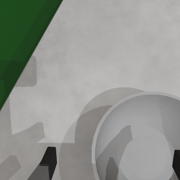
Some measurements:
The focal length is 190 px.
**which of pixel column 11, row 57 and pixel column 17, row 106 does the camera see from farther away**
My answer is pixel column 11, row 57.

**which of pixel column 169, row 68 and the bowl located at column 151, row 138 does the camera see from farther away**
My answer is pixel column 169, row 68.

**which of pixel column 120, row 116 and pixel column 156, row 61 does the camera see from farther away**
My answer is pixel column 156, row 61.

